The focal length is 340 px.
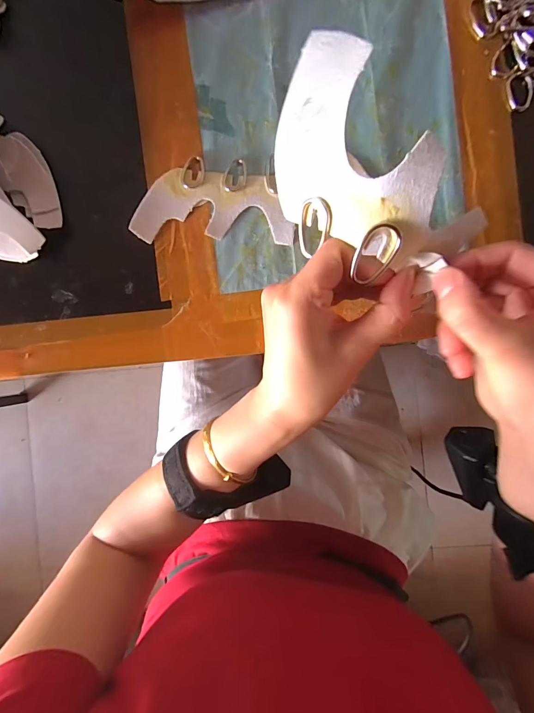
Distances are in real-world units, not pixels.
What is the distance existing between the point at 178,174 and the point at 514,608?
17.31 inches

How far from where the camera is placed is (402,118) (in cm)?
27.3

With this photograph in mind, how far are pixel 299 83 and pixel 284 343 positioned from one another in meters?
0.135

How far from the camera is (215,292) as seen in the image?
0.285 metres

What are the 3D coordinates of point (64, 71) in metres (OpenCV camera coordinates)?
(-0.177, -0.250, 0.299)

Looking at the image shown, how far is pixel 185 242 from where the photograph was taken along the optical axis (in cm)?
28.6

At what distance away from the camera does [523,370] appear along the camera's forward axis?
0.551 feet

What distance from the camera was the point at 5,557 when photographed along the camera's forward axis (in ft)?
3.566

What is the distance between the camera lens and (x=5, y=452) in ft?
3.543

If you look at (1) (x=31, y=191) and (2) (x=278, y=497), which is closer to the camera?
(1) (x=31, y=191)

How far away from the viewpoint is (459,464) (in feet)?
0.905

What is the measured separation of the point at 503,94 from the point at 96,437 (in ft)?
3.809

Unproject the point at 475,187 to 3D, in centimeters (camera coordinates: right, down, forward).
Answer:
(16.6, -13.4, 27.1)

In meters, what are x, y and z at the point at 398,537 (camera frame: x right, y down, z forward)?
(0.148, 0.204, 0.384)

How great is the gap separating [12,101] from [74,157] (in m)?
0.073

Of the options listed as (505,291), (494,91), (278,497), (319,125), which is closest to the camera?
(319,125)

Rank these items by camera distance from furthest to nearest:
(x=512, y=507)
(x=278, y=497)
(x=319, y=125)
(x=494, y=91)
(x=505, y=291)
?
(x=278, y=497), (x=494, y=91), (x=512, y=507), (x=505, y=291), (x=319, y=125)

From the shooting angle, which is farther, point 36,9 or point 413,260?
point 36,9

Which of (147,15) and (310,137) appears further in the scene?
(147,15)

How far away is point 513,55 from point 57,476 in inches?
51.21

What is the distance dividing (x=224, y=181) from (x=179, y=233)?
5.6 cm

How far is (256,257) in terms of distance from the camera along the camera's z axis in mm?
283

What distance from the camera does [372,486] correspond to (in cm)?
39.2
